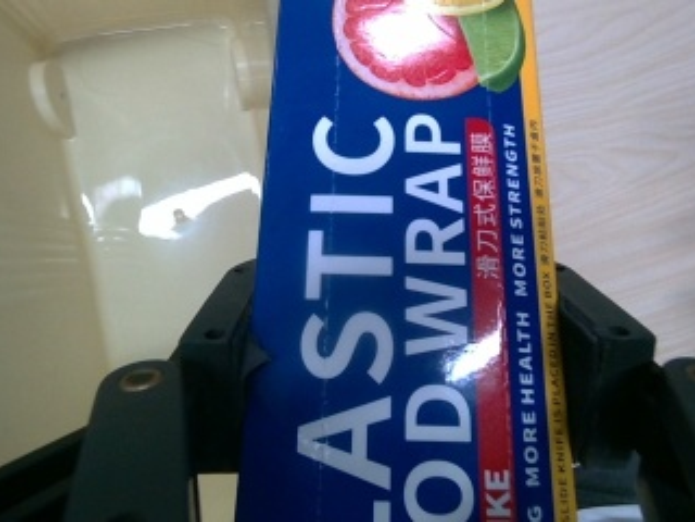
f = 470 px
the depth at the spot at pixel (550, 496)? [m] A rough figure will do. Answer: 0.07 m
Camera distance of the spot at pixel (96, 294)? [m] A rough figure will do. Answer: 0.34 m
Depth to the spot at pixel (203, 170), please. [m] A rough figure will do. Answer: 0.36 m
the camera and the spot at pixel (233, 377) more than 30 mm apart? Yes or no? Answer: Yes
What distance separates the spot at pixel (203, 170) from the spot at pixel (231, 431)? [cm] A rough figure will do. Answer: 31 cm
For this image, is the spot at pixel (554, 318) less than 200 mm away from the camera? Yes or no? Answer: Yes
